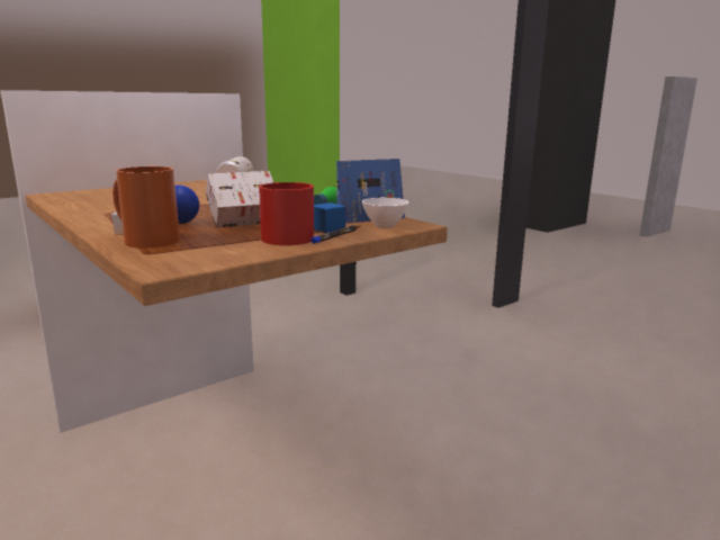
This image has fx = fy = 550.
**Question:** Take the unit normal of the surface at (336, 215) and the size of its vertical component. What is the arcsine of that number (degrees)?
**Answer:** 0 deg

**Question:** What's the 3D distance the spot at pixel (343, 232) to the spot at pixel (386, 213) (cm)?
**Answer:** 8.3 cm

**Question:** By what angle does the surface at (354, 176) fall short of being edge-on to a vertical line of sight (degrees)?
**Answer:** 14 deg

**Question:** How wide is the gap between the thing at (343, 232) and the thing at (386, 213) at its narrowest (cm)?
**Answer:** 2.0 cm

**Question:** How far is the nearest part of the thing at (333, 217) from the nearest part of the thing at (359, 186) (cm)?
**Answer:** 3.3 cm

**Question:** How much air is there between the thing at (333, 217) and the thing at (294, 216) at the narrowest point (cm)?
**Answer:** 2.7 cm

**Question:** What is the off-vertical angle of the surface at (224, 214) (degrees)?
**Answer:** 35 deg

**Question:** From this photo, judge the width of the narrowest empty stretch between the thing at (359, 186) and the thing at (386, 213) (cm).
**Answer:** 1.7 cm

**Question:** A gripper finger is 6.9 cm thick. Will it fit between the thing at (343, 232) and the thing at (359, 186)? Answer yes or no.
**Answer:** no

